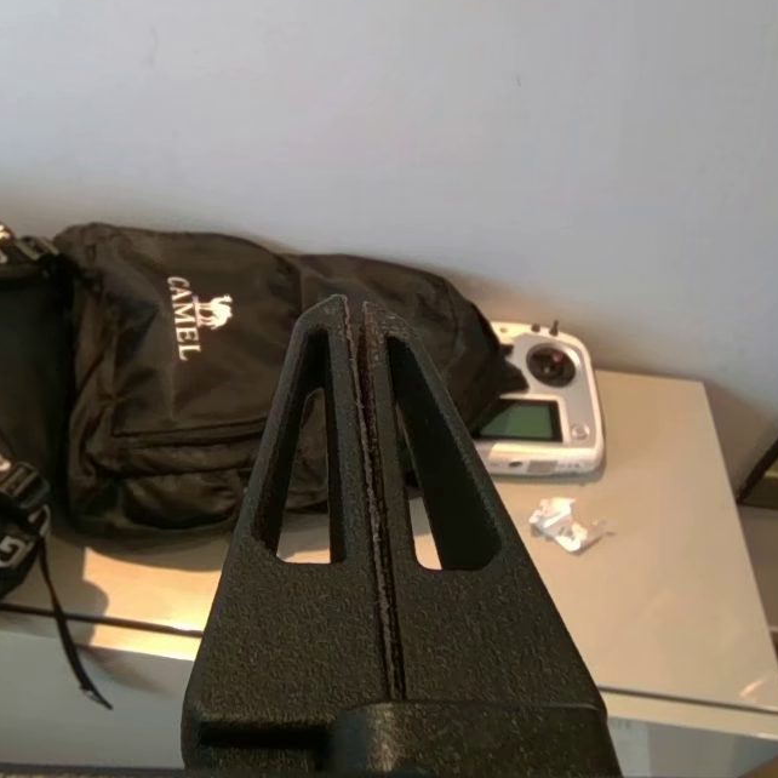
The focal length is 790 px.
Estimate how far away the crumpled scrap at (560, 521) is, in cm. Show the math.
True span ≈ 5.4 cm
Endpoints: (540, 501), (587, 548)
Apparent span = √((587 - 540)² + (548 - 501)²) = 66 px
Distance = focal length × true span / apparent span = 790 × 5.4 / 66 = 64.6 cm
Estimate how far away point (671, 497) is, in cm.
71.2
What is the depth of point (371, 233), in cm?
73.4
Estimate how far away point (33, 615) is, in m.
0.633
